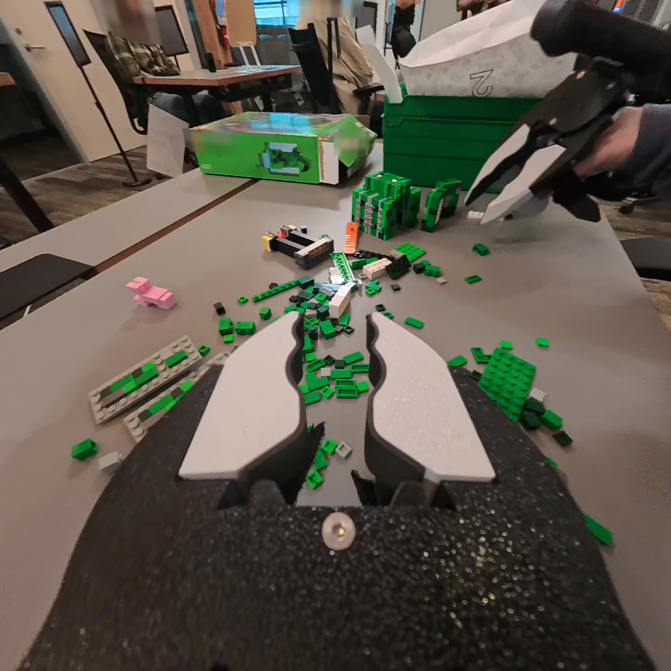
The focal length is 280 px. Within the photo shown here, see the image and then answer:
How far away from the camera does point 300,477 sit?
174 mm

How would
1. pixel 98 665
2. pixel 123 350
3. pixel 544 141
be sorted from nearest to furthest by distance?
1. pixel 98 665
2. pixel 123 350
3. pixel 544 141

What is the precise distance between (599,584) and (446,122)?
0.548 metres

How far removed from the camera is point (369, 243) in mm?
379

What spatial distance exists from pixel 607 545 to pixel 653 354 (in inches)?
7.05

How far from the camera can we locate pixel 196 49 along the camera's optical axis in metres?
3.819

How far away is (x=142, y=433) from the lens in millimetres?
193

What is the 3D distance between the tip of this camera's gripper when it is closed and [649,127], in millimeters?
357

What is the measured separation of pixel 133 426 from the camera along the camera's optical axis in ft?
0.640

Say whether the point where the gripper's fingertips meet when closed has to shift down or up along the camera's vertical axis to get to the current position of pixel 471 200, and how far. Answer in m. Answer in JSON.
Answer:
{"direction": "up", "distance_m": 0.163}

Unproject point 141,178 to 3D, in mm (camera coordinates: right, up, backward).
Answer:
(-1891, 1528, -2738)

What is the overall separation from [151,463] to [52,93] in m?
4.467

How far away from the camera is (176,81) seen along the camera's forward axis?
1.897 metres

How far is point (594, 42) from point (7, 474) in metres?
0.521

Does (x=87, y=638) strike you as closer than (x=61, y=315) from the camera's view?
Yes

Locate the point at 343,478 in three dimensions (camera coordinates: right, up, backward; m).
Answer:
(0.005, -0.089, -0.174)

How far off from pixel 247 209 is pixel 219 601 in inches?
19.62

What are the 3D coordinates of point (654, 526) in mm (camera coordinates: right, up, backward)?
(174, -104, -154)

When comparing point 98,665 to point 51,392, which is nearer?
point 98,665

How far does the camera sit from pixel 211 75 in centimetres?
205.3

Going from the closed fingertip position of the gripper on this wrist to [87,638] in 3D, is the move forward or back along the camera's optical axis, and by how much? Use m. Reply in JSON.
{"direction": "back", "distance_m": 0.105}

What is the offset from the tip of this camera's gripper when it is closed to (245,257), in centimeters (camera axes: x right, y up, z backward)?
(-11.3, 8.9, -21.2)

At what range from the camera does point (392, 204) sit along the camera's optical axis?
13.81 inches

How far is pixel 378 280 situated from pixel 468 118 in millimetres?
322

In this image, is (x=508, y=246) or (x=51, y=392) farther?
(x=508, y=246)

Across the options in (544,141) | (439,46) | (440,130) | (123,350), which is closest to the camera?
(123,350)

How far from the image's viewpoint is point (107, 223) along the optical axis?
0.431 m
